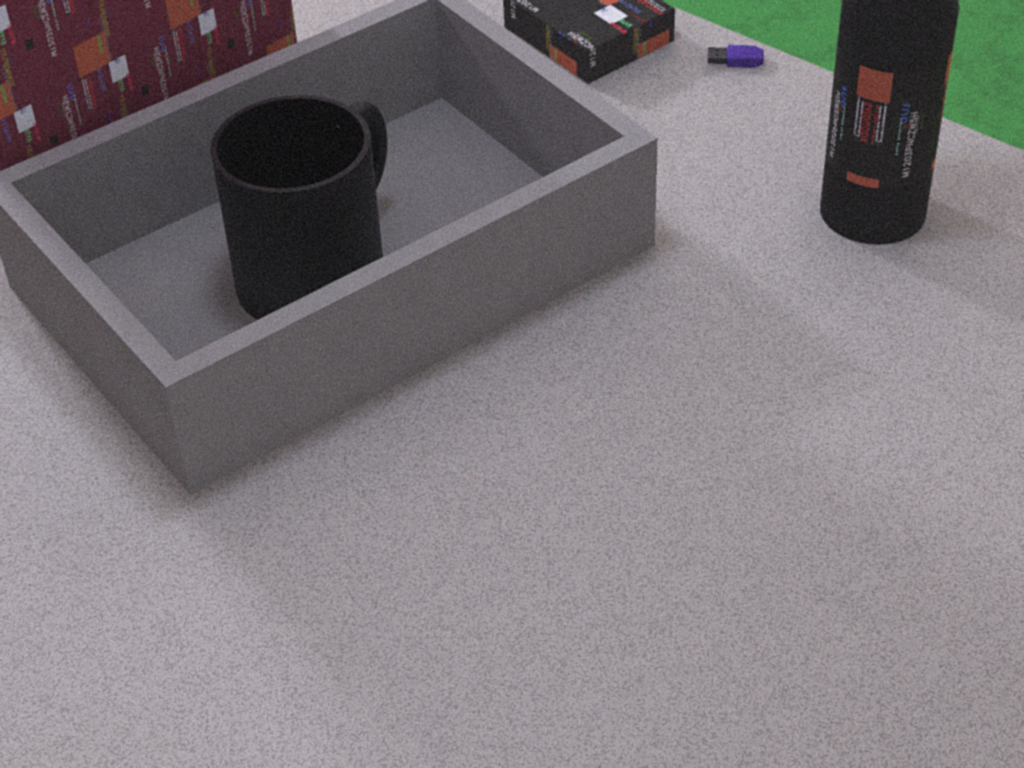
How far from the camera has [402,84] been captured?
1119 mm

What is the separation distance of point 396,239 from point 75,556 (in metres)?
0.269

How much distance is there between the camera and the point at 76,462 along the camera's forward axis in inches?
36.96

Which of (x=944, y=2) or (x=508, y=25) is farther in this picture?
(x=508, y=25)

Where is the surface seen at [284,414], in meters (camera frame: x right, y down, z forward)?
(-0.114, 0.015, 0.930)

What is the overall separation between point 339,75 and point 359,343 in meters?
0.219

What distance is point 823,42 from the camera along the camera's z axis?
7.809ft

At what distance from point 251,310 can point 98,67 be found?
157 millimetres

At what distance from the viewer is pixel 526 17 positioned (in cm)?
117.6

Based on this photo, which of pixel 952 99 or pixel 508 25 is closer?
pixel 508 25

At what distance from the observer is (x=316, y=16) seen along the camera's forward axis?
1220mm

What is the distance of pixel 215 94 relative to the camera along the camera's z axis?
103.4 cm

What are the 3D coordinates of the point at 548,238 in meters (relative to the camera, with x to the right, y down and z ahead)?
(0.019, -0.077, 0.982)

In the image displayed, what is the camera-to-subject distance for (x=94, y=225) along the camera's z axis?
1.033 meters

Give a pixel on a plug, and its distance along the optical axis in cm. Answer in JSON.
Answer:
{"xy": [736, 56], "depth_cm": 116.0}

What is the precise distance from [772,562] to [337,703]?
0.214 meters

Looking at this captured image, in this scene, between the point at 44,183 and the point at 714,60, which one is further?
the point at 714,60

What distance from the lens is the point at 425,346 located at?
0.969 m
